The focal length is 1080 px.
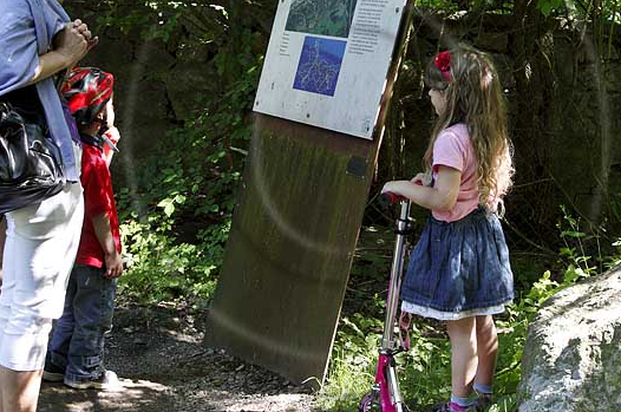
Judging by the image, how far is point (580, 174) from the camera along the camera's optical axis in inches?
267

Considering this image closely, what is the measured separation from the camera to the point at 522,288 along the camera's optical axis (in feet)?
19.3

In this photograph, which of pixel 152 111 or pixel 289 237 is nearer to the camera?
pixel 289 237

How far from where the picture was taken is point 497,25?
250 inches

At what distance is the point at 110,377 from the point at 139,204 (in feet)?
5.74

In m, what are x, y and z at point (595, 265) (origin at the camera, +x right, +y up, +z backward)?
(1.62, -0.34, -6.15)

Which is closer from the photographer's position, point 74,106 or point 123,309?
point 74,106

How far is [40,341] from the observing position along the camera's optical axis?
3.48 meters

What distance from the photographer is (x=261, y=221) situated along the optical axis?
15.9 feet

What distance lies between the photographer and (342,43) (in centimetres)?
442

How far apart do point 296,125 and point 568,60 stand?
2615 mm

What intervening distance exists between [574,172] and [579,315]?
10.5ft

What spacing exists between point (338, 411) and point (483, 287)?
2.78ft

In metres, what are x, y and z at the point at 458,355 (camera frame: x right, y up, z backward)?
(0.51, -0.52, -3.76)

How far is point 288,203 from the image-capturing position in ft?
15.4

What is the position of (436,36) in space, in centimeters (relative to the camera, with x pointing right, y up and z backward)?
(73, 99, -623)

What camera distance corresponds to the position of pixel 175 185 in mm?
5889

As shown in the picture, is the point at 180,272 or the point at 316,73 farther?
the point at 180,272

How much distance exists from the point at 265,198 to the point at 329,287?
0.66 metres

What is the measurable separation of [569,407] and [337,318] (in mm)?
1138

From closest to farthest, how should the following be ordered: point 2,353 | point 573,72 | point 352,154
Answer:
point 2,353 < point 352,154 < point 573,72

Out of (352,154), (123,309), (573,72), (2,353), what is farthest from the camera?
(573,72)

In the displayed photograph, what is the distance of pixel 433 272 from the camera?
12.3 feet
